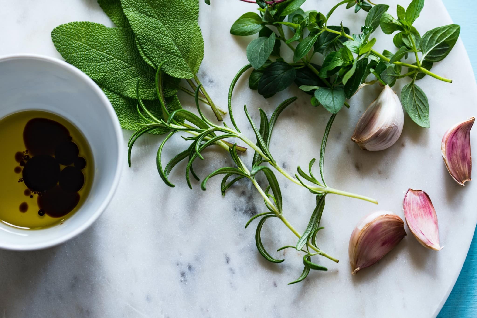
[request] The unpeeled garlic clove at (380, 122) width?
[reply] about 0.020 meters
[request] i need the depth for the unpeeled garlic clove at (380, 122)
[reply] about 0.238 meters
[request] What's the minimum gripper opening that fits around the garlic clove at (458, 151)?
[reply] about 0.014 meters
